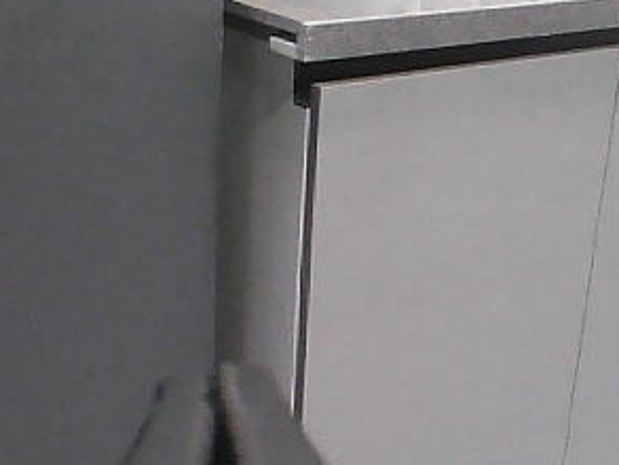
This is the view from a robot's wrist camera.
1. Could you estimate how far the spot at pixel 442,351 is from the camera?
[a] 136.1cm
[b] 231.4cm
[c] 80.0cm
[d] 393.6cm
a
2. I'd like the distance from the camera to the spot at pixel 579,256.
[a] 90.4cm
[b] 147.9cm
b
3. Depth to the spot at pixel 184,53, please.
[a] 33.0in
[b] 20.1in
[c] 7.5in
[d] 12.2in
a
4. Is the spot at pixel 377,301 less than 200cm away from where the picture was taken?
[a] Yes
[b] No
a
